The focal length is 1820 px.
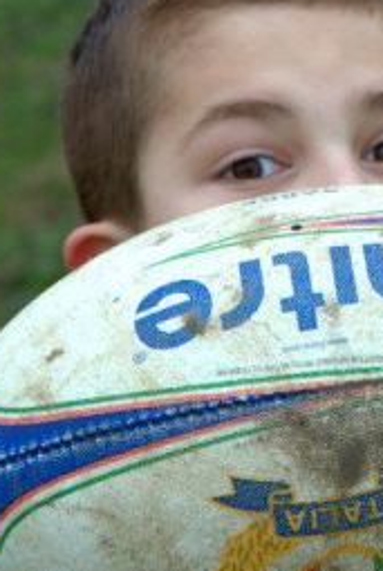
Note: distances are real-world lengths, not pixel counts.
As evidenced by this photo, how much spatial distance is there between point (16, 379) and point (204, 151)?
38cm

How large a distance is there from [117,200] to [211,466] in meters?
0.59

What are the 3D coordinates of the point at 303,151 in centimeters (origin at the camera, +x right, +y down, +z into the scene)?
(11, -13, 181)

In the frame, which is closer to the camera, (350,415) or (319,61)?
(350,415)

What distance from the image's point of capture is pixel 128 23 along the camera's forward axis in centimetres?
208

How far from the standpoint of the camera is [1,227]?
4.75 meters

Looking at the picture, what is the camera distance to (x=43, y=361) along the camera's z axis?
159cm

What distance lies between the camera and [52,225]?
4709 mm

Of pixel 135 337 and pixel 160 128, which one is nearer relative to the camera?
pixel 135 337

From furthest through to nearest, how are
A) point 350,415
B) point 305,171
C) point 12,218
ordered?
point 12,218 → point 305,171 → point 350,415

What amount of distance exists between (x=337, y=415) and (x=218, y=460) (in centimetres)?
10

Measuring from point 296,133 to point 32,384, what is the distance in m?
0.41

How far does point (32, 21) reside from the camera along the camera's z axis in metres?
6.38

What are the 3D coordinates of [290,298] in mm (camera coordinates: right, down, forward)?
(80, 11, 1486)

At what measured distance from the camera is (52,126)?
5.40 meters

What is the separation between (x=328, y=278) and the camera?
58.6 inches

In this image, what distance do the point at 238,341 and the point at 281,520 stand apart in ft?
0.49

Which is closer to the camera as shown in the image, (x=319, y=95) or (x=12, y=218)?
(x=319, y=95)

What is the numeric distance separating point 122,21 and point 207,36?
0.64ft

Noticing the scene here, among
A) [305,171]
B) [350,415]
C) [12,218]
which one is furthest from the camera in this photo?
[12,218]

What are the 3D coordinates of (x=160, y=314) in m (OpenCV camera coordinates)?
(-0.03, 0.02, 1.53)

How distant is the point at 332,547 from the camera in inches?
56.4

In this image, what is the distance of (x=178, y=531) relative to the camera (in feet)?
4.85
